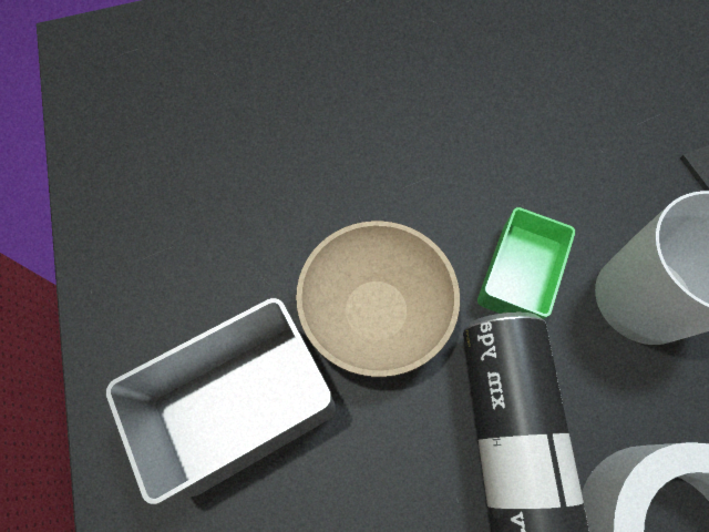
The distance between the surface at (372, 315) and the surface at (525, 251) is 12.7 cm.
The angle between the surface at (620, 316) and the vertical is 3 degrees.
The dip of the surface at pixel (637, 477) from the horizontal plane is 1 degree.
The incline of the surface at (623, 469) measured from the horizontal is 90 degrees.
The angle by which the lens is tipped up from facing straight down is 22 degrees.
